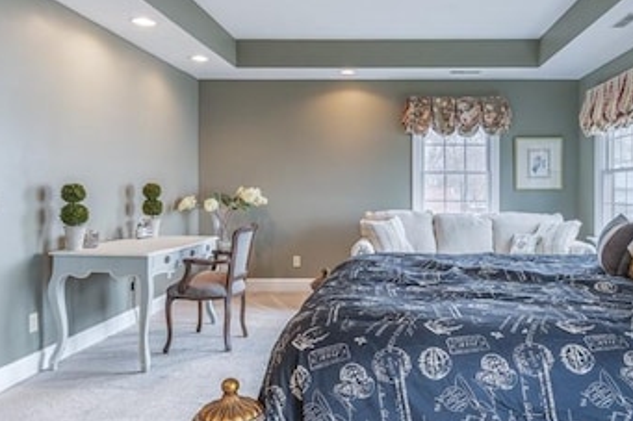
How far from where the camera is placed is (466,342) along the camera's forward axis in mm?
1345

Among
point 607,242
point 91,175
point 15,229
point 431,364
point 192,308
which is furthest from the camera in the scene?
point 192,308

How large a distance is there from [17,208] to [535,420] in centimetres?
329

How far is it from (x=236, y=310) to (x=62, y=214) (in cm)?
219

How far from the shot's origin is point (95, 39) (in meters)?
4.31

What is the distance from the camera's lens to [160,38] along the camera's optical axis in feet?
15.4

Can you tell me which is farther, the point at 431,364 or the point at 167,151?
the point at 167,151

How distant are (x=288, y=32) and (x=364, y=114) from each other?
1.35 meters

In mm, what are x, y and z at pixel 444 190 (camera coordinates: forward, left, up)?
(6348, -1517, 240)

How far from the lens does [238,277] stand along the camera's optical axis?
168 inches

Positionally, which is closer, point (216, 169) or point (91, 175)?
point (91, 175)

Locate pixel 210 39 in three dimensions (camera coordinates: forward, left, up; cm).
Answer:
(501, 95, 155)

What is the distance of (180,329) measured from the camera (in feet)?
15.5

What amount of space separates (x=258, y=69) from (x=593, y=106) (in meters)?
3.45

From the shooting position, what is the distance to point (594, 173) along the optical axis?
5685 mm

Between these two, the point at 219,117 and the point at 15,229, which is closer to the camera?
the point at 15,229

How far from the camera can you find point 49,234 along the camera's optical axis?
3.80 meters

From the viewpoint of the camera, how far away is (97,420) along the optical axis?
289 centimetres

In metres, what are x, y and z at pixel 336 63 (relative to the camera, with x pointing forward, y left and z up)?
(5.69, -0.22, 1.53)

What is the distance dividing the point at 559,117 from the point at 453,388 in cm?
569

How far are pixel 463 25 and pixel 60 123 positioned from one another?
3.60 metres

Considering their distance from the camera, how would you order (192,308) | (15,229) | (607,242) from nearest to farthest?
1. (607,242)
2. (15,229)
3. (192,308)

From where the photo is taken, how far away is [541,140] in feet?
20.3
